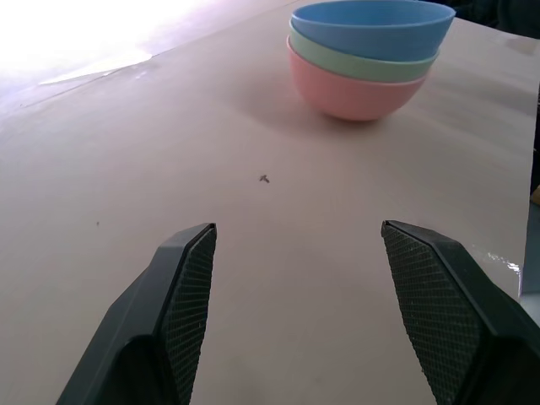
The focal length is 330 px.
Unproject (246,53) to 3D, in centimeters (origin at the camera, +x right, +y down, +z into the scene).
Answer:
(-2.7, -18.0, 39.7)

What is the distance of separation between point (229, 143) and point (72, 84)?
0.572 feet

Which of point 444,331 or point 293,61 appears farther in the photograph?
point 293,61

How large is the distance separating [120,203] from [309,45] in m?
0.176

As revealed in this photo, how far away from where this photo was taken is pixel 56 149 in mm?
249

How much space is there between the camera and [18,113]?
276mm

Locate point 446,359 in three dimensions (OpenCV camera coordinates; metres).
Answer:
(0.036, 0.032, 0.068)

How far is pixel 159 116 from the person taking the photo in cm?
29.0

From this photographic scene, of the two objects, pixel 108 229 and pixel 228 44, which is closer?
pixel 108 229

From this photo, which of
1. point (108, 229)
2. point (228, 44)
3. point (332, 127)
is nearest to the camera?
point (108, 229)

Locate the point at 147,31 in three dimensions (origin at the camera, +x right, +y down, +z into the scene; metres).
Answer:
(-0.154, -0.217, 0.415)

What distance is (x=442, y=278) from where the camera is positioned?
70 mm

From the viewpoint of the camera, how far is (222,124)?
28.8 centimetres

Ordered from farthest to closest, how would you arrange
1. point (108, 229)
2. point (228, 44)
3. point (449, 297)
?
point (228, 44)
point (108, 229)
point (449, 297)

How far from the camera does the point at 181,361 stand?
6.8cm

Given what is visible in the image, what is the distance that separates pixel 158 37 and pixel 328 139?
0.269 metres

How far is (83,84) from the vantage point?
1.036 feet

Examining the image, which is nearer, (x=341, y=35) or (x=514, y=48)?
(x=341, y=35)

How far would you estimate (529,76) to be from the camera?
424mm

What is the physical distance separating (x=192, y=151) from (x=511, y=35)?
1.897ft

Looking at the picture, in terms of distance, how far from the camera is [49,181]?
0.225 m

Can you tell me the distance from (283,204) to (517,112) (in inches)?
11.92

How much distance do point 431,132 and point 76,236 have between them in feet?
0.986
